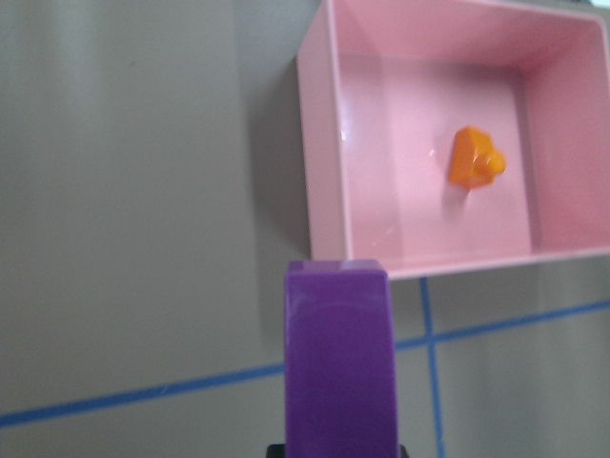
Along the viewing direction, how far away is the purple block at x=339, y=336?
121 mm
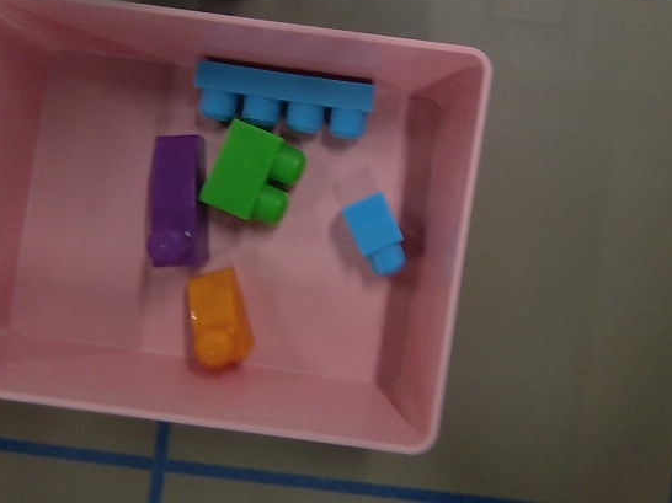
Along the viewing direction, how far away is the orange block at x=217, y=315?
397 mm
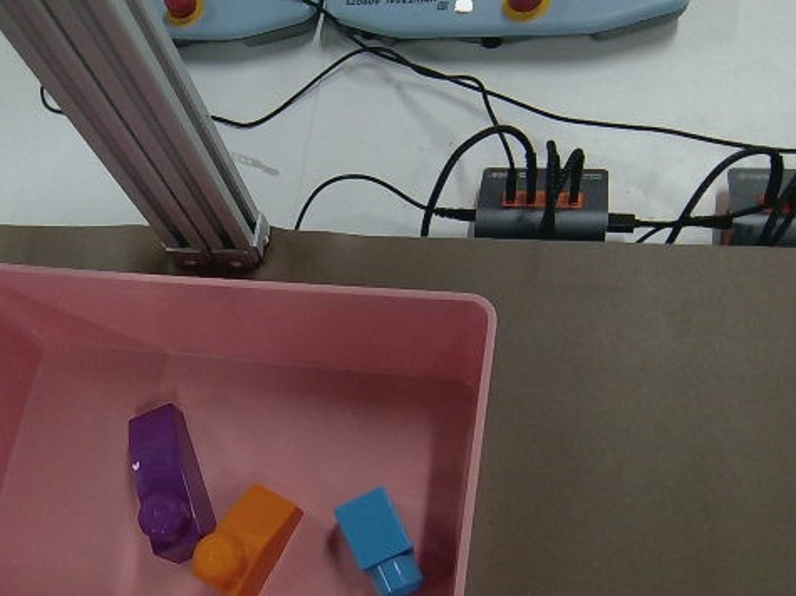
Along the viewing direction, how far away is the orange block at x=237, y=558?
411 mm
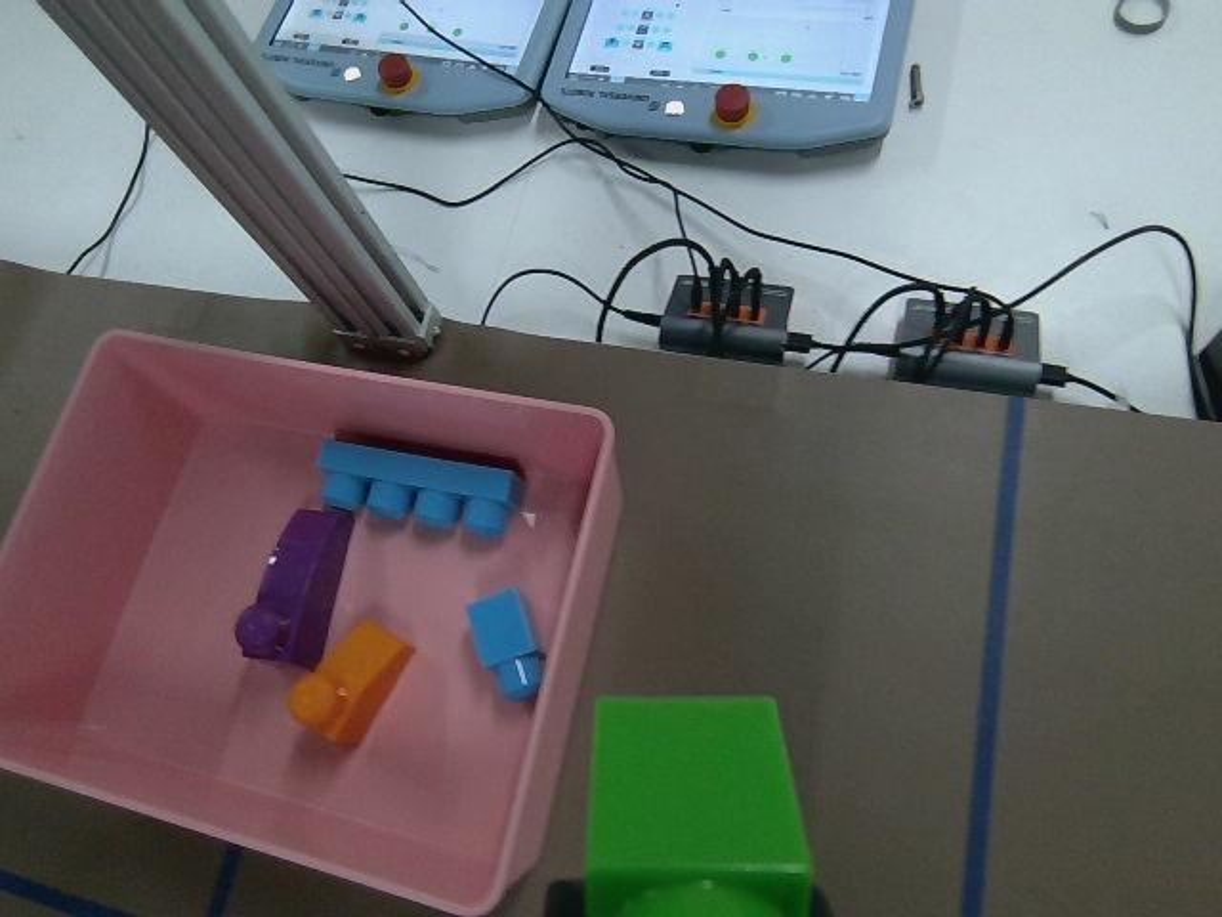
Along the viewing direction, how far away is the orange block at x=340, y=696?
488 mm
